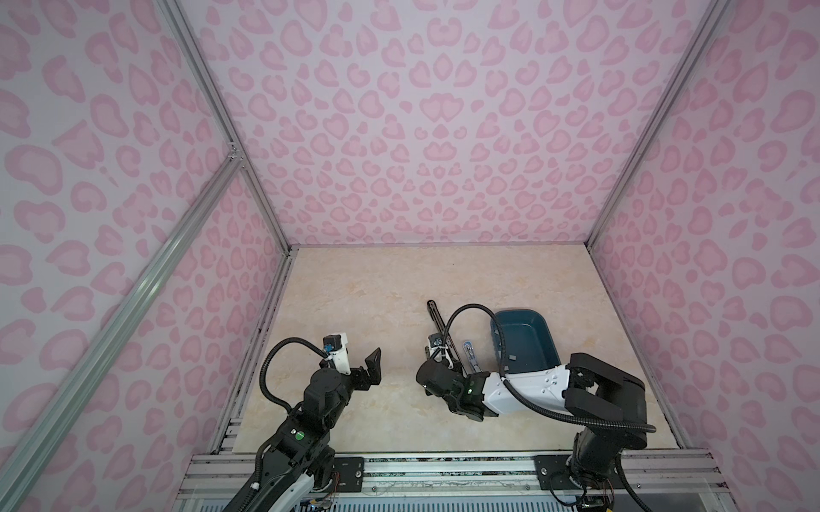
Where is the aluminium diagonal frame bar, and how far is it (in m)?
(211, 191), 0.815 m
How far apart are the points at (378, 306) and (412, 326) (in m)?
0.138
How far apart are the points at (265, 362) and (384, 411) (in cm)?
40.3
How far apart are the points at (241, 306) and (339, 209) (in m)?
0.453
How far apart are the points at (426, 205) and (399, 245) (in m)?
0.204
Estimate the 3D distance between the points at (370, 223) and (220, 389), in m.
0.698
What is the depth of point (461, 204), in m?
1.131
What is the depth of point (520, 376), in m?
0.569
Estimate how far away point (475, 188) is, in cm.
108.4
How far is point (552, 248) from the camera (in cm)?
122.4
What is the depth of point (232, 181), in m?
0.901
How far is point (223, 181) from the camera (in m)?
0.851
